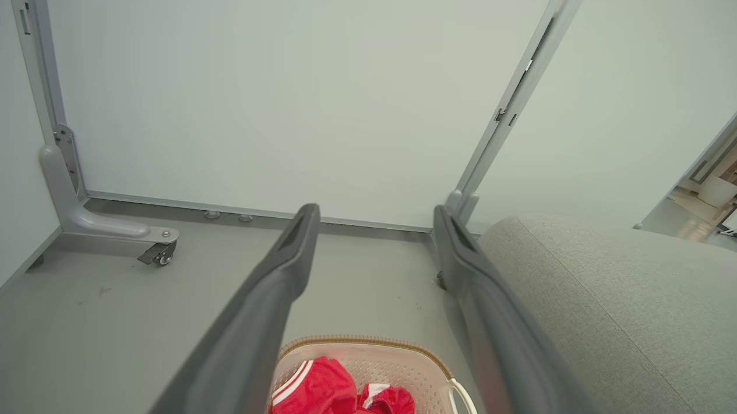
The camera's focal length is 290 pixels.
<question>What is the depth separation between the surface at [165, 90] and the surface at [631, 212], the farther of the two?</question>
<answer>approx. 23.0 inches</answer>
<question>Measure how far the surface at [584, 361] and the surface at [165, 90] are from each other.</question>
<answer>approx. 34.5 inches</answer>
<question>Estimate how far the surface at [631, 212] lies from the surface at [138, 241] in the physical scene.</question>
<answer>approx. 65.5 inches</answer>
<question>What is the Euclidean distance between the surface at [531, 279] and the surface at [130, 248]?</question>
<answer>approx. 33.7 inches</answer>
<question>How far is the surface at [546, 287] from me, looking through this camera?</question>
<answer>approx. 19.7 inches</answer>
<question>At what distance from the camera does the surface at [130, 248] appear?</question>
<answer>approx. 25.3 inches</answer>
